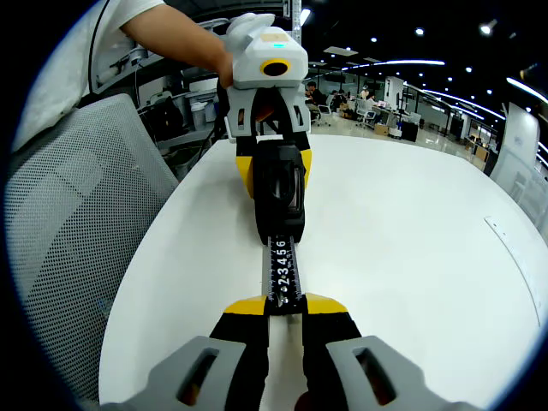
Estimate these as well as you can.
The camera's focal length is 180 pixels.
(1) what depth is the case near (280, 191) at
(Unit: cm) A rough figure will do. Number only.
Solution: 16
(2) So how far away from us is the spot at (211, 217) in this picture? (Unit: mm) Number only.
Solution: 211
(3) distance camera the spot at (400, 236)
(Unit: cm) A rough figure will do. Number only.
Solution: 18
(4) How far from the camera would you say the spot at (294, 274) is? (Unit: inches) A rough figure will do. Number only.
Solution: 5
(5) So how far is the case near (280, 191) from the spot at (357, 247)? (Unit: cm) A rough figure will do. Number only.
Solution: 10
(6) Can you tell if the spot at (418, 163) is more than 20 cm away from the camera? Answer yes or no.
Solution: Yes.
